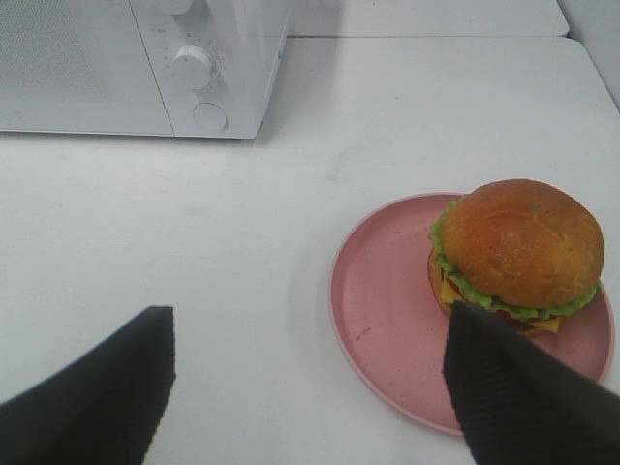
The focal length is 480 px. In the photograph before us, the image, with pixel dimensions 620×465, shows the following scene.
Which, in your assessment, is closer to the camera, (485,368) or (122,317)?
(485,368)

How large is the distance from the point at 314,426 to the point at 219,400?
7.3 cm

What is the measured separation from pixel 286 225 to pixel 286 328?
0.363ft

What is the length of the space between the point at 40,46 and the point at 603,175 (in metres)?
0.57

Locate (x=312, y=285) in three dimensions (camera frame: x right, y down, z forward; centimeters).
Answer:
(0.2, 6.2, 41.9)

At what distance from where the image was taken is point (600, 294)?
1.205ft

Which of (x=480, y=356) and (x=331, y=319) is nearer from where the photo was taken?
(x=480, y=356)

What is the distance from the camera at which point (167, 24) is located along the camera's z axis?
440 millimetres

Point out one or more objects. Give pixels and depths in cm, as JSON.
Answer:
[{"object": "round pink plate", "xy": [378, 310], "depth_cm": 39.9}, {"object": "burger", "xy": [518, 247], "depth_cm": 31.8}]

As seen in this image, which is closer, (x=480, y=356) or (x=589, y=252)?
(x=480, y=356)

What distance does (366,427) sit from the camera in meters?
0.34

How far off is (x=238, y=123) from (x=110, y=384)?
45.3cm

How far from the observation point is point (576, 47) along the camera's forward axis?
650mm

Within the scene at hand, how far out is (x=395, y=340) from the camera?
38.0cm

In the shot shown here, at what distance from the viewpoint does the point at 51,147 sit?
0.56 meters

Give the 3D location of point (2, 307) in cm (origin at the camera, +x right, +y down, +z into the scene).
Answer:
(-26.6, 8.1, 42.2)

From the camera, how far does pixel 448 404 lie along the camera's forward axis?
0.35 metres

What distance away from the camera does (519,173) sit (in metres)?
0.50
